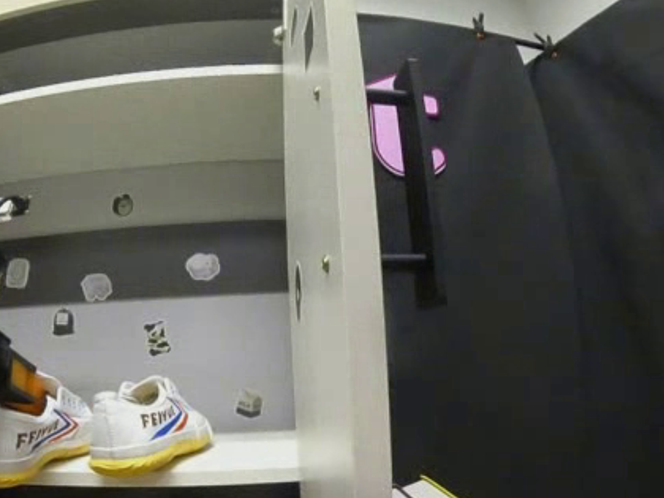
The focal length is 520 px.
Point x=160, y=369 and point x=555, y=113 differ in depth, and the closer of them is point x=160, y=369.
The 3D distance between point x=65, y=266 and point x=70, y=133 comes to 226 millimeters.
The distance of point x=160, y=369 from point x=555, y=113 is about 1042 millimeters.
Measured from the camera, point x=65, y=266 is 677 millimeters away.
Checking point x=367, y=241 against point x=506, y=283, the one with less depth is point x=367, y=241.
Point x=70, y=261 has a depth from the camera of 680 millimeters.
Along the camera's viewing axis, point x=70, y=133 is 593 millimeters out.
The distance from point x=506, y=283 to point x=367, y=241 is 830 millimeters.
